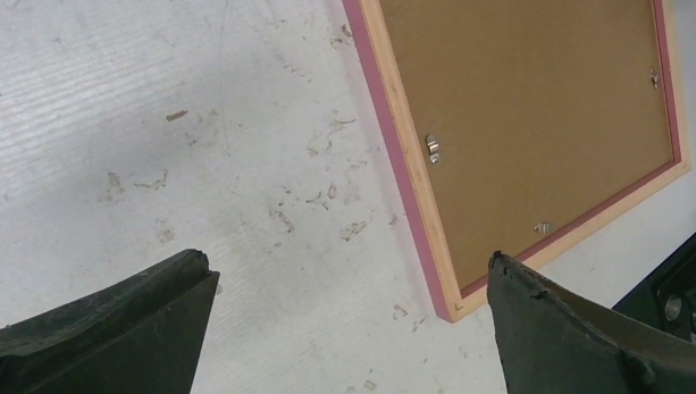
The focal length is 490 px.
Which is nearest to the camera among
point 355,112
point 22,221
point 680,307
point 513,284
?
point 513,284

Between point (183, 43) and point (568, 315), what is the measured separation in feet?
0.879

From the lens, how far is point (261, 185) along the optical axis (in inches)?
12.63

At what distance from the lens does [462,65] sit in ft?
1.232

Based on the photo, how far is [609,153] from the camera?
1.509 ft

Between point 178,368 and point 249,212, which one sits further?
point 249,212

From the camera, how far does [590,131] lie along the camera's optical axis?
1.459 feet

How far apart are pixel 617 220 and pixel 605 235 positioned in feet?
0.070

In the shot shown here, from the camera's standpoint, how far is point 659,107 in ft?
1.607

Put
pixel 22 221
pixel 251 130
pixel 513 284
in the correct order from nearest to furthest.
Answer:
pixel 513 284 → pixel 22 221 → pixel 251 130

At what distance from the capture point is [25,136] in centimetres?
26.2

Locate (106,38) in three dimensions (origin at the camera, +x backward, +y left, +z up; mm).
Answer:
(-274, 132, 87)

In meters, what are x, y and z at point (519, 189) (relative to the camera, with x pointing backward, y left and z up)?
(-0.411, -0.145, 0.007)

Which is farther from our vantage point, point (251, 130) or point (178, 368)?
point (251, 130)

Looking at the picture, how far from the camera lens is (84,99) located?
272 millimetres

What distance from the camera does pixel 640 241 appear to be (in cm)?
50.8

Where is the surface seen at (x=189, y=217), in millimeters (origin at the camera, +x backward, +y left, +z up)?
(-302, 96, -13)

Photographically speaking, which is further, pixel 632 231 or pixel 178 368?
pixel 632 231

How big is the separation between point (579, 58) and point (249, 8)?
294mm

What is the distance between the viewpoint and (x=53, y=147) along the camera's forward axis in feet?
0.878

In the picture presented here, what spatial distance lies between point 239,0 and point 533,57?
24.3 cm

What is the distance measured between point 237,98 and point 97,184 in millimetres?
95

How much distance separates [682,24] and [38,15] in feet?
1.887
